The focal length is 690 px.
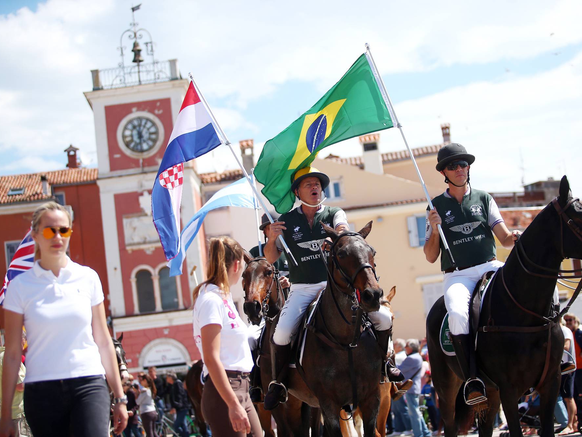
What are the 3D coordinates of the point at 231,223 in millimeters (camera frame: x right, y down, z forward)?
(-3494, 277, 40075)

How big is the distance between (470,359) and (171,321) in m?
33.2

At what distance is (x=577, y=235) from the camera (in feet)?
19.6

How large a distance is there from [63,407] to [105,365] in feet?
1.35

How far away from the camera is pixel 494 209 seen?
7.32 meters

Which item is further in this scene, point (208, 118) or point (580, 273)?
point (208, 118)

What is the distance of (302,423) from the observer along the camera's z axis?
8054mm

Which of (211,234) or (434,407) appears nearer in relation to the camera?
(434,407)

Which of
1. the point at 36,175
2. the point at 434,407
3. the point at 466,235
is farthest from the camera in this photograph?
the point at 36,175

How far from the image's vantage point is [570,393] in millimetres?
9961

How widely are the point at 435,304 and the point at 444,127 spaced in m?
41.0

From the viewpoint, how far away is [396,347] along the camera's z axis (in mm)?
15122

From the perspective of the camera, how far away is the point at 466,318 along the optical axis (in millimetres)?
6586

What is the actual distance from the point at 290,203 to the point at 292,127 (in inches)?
38.2

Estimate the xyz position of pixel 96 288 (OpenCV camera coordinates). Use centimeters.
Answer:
(-134, 48, 473)

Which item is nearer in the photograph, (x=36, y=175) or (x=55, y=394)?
(x=55, y=394)

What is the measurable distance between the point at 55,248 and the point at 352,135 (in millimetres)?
4629

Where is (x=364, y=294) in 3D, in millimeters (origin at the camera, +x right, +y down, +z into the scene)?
(605, 625, 5603)

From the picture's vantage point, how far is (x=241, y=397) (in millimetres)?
5032

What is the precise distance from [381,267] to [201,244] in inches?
422

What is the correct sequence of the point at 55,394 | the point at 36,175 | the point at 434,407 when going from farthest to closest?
the point at 36,175, the point at 434,407, the point at 55,394

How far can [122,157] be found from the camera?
131 feet

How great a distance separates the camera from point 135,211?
129 ft
